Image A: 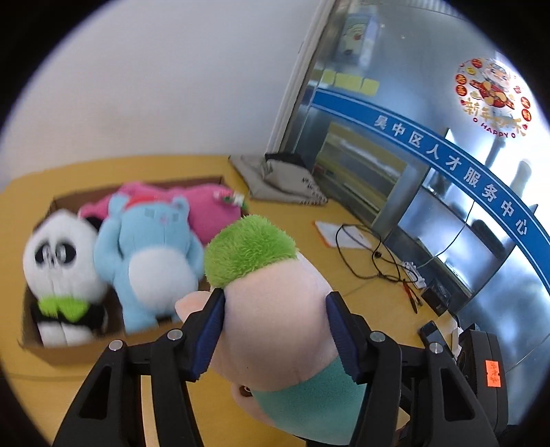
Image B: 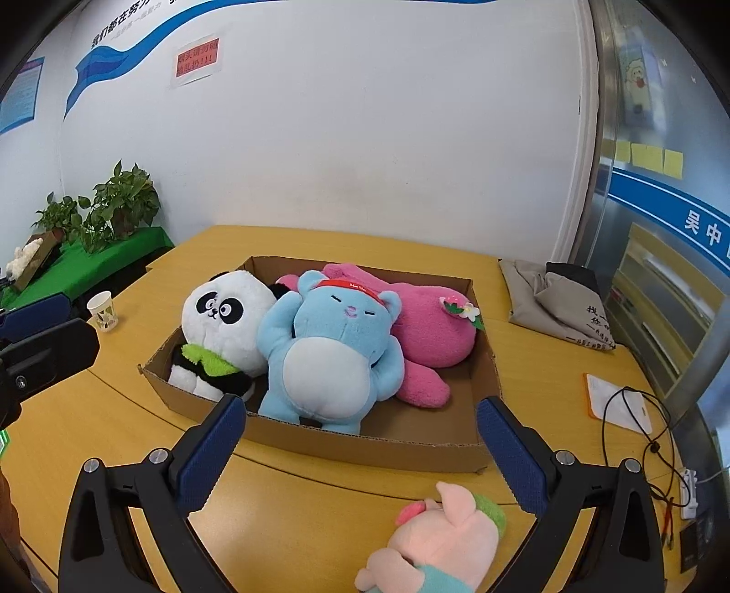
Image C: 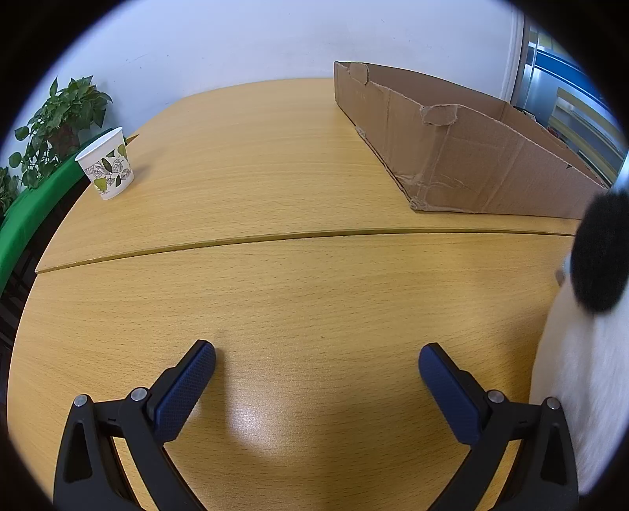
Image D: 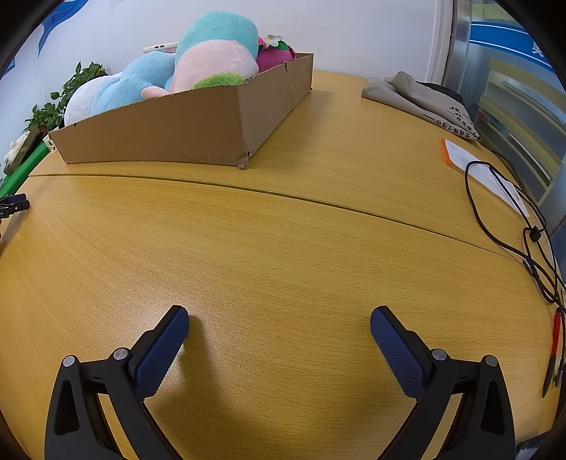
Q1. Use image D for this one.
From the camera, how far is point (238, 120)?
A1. Point (238, 120) has a depth from the camera of 6.2 inches.

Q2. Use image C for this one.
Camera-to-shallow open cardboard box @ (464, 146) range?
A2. In camera coordinates, the shallow open cardboard box @ (464, 146) has a depth of 5.4 inches.

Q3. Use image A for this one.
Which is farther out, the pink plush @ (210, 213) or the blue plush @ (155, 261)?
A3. Measured from the camera, the farther of the pink plush @ (210, 213) and the blue plush @ (155, 261) is the pink plush.

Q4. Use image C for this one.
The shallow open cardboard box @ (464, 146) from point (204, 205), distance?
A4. In the real scene, the shallow open cardboard box @ (464, 146) and point (204, 205) are separated by 8.5 inches, point to point.

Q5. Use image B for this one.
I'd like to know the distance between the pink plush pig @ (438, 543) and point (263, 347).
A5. Taking depth into account, the pink plush pig @ (438, 543) and point (263, 347) are 10.5 inches apart.

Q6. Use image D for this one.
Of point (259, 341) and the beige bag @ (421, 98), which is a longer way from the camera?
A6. Of point (259, 341) and the beige bag @ (421, 98), the more distant from the viewpoint is the beige bag @ (421, 98).

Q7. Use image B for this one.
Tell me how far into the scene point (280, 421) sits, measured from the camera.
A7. The estimated depth of point (280, 421) from the camera is 9.8 inches.

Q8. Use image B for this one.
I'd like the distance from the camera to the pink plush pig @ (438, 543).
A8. The pink plush pig @ (438, 543) sits 6.1 inches from the camera.

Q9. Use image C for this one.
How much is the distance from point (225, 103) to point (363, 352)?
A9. The distance from point (225, 103) to point (363, 352) is 22.4 inches.

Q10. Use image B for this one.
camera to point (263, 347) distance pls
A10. In camera coordinates, point (263, 347) has a depth of 12.1 inches.

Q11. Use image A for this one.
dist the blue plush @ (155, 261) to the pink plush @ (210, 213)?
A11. The actual distance between the blue plush @ (155, 261) and the pink plush @ (210, 213) is close to 6.5 inches.

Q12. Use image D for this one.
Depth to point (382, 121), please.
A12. The camera depth at point (382, 121) is 11.4 inches.

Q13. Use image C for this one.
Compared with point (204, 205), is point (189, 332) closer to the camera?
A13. yes

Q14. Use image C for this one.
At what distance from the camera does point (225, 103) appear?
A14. Relative to the camera, point (225, 103) sits at a depth of 16.6 inches.

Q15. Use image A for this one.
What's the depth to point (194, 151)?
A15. The distance between the lens and point (194, 151) is 32.1 inches.

